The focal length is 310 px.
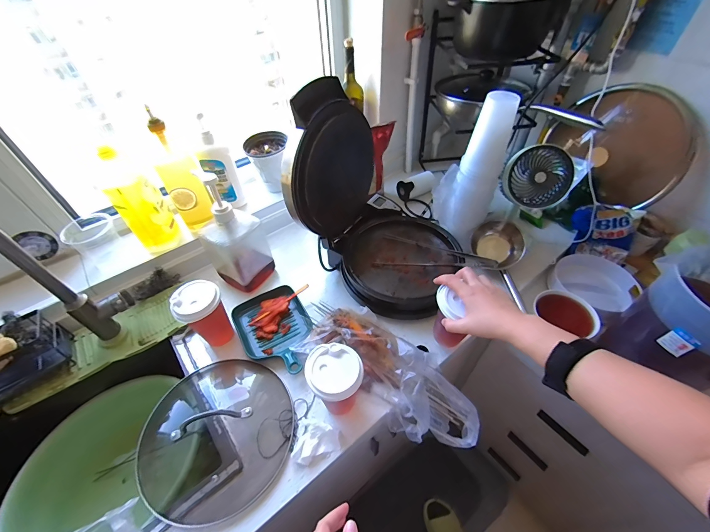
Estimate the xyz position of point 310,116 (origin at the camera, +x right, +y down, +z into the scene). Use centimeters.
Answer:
(-8.1, -27.7, 56.8)

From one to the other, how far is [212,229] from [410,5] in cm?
72.4

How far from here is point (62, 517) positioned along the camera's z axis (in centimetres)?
59.0

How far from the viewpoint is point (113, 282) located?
2.361 ft

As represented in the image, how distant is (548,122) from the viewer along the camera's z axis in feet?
2.84

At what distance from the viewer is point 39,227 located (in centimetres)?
67.7

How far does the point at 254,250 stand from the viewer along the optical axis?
2.426 feet

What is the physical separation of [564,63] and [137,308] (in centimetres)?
118.7

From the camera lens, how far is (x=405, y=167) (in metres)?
1.11

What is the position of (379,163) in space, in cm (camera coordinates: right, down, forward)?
(7.2, -30.3, 90.8)

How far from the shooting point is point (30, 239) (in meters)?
0.68

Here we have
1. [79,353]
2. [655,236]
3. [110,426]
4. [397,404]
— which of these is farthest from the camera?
[655,236]

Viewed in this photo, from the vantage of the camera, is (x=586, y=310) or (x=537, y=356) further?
(x=586, y=310)

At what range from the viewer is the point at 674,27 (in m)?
0.66

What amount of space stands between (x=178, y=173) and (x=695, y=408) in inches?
35.36

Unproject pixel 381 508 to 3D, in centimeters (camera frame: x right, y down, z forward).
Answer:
(9.5, 87.2, 110.5)

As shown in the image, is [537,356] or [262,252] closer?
[537,356]

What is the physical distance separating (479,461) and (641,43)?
1.37m

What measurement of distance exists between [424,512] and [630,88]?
1452 mm

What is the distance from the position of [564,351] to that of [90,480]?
36.82 inches

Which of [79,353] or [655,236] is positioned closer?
[79,353]

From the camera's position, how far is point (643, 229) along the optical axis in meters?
0.81

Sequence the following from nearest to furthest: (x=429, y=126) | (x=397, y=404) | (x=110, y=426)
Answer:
1. (x=397, y=404)
2. (x=110, y=426)
3. (x=429, y=126)
